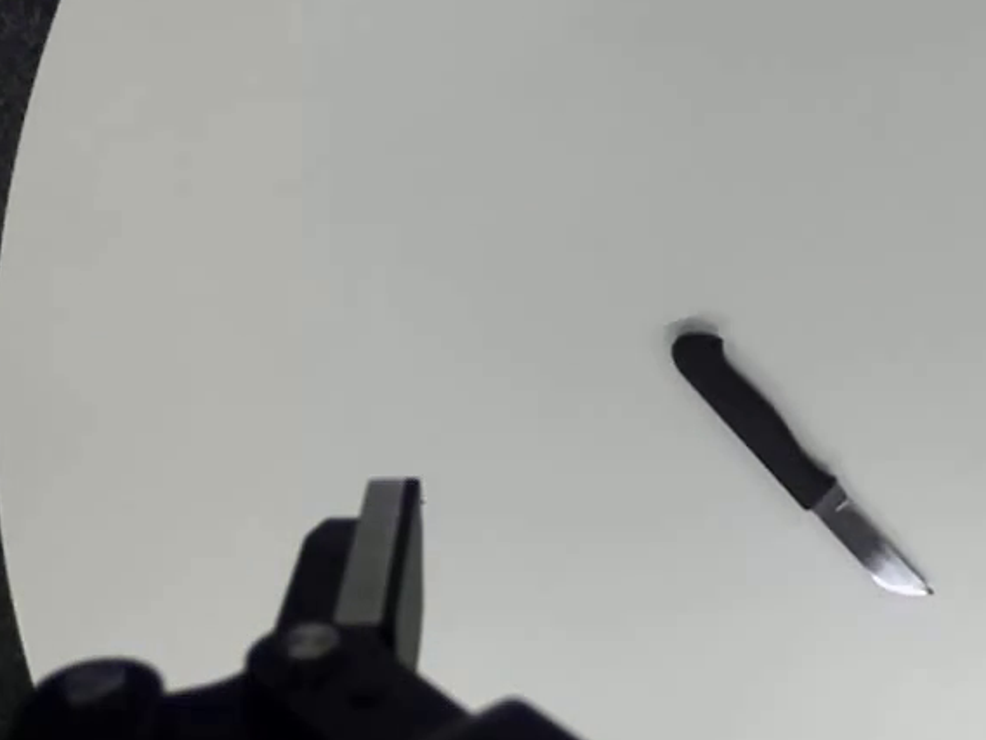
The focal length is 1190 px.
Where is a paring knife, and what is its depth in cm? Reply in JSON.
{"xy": [736, 400], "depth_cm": 54.3}
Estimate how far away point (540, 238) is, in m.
0.54
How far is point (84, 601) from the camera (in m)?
0.62
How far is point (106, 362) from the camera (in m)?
0.58
